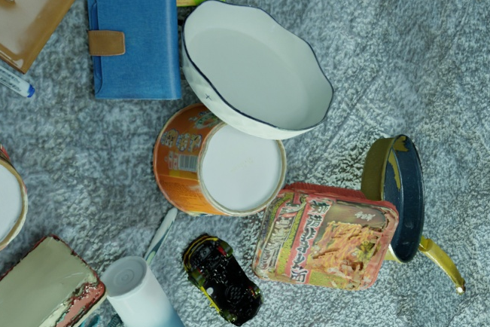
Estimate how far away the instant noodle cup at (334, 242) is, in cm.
97.7
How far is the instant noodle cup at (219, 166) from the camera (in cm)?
86.3
